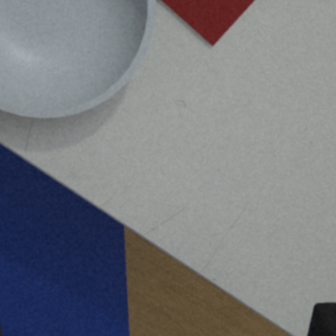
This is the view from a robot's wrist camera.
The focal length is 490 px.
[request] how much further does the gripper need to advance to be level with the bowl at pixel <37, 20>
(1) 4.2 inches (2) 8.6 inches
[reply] (1) 4.2 inches
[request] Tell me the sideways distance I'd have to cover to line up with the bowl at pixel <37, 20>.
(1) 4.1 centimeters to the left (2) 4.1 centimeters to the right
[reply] (1) 4.1 centimeters to the left
